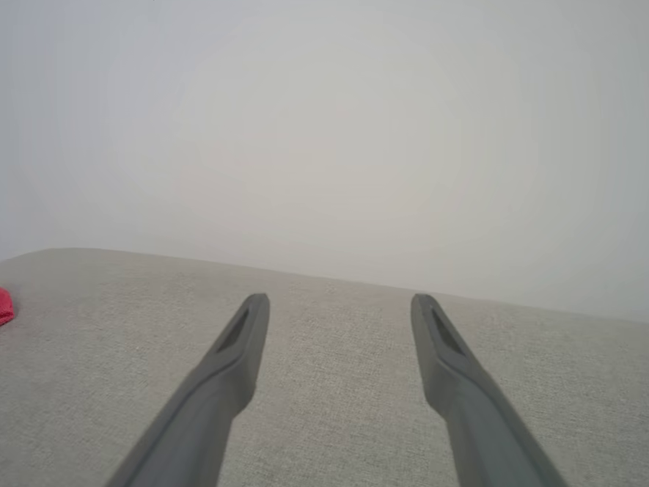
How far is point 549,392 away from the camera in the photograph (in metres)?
0.248

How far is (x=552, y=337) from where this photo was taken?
0.998 ft

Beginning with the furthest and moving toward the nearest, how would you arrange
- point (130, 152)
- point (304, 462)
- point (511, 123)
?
point (130, 152), point (511, 123), point (304, 462)

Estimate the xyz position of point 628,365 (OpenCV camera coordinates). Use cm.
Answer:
(23.7, 9.5, 26.9)

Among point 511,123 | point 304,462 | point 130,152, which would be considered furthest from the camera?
point 130,152

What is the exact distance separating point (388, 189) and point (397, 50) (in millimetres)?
181

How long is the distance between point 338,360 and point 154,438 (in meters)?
0.236

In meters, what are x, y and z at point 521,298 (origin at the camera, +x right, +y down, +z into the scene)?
(0.294, 0.083, 0.528)

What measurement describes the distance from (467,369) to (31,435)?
0.965 ft

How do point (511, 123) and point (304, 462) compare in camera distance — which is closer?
point (304, 462)

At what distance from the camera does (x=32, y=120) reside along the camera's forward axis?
0.655 m

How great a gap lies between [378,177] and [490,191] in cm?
15.3

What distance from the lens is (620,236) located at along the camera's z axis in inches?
17.86

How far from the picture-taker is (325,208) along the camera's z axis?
0.562 meters

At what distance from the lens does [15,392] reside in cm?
27.3

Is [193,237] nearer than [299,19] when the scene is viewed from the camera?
No

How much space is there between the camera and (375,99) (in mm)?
474

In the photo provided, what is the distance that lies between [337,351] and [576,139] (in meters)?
0.388

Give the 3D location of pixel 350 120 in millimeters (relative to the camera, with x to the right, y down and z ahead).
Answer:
(36, -169, 495)

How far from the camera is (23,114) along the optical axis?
0.655 m

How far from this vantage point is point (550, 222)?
47.4 centimetres

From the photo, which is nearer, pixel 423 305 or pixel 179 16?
pixel 423 305

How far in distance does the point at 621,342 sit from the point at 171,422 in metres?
0.366
